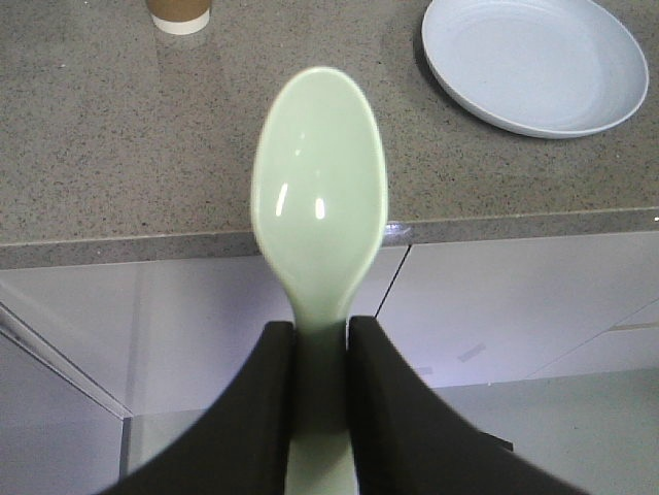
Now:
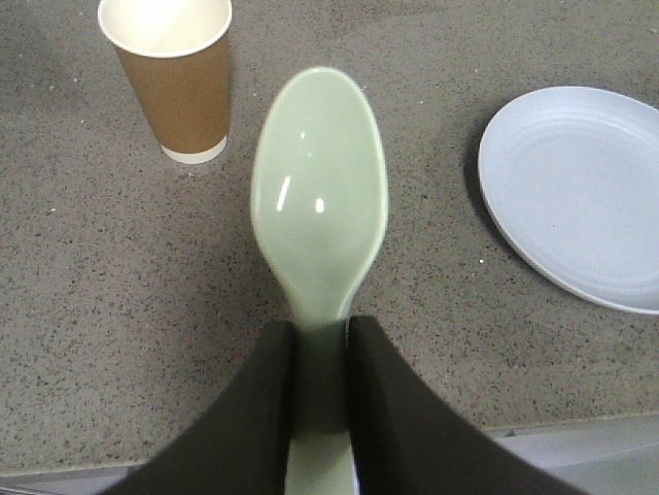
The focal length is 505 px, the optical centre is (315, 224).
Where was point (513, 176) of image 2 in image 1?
[453, 46]
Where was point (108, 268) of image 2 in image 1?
[110, 107]
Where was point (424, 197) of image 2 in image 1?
[378, 63]
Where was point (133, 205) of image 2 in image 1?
[130, 63]
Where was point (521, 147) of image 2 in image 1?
[462, 25]
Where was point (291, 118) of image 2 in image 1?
moved
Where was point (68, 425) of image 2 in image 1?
[80, 211]
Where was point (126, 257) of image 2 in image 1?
[125, 100]
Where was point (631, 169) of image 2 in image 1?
[555, 43]
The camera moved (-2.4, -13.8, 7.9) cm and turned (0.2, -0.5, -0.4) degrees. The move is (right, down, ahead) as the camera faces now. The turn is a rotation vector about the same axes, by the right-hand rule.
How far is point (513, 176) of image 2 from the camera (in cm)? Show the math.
In image 1: (453, 46)
Lens distortion: small
Without the rotation = (453, 46) rotated by (-0.2, 0.5, 0.4) degrees = (459, 49)
Parallax in y = 49 - 176 = -127 px
Pixels from centre = 49 - 224 = -175 px
Depth = (focal length × move down - pixels from centre × move ahead) / parallax = (505 × (-13.8) - (-175) × 7.9) / (-127) = (-6969 - (-1382.5)) / (-127) = -5586.5 / (-127) = 44.0 cm
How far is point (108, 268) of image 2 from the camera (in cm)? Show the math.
In image 1: (110, 107)
Lens distortion: small
Without the rotation = (110, 107) rotated by (-0.2, 0.5, 0.4) degrees = (116, 108)
Parallax in y = 108 - 268 = -160 px
Pixels from centre = 108 - 224 = -116 px
Depth = (focal length × move down - pixels from centre × move ahead) / parallax = (505 × (-13.8) - (-116) × 7.9) / (-160) = (-6969 - (-916.4)) / (-160) = -6052.6 / (-160) = 37.8 cm
